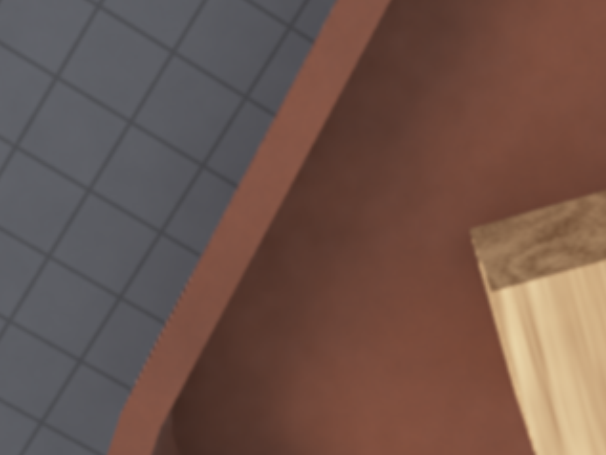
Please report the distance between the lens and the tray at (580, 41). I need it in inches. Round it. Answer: 7in
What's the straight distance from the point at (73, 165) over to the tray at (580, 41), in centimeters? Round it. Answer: 9cm
